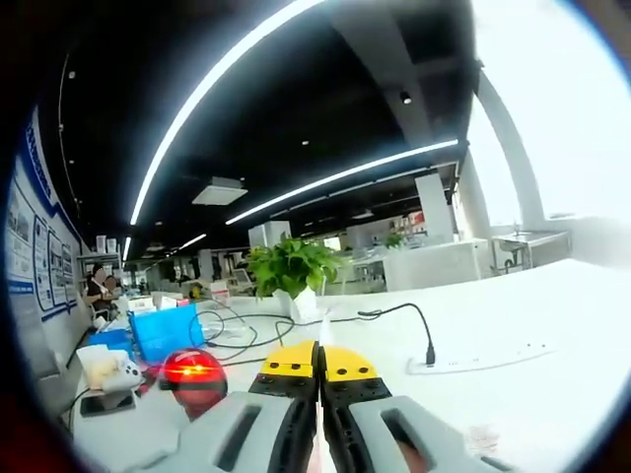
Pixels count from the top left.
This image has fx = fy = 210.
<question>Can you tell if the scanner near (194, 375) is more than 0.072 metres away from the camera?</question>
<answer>Yep.</answer>
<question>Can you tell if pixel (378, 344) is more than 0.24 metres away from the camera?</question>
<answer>Yep.</answer>
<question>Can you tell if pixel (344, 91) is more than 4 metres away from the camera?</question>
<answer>Nope.</answer>
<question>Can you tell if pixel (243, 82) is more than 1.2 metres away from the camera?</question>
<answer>Yep.</answer>
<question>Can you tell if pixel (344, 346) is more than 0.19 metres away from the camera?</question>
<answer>Yep.</answer>
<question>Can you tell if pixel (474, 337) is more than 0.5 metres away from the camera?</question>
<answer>Nope.</answer>
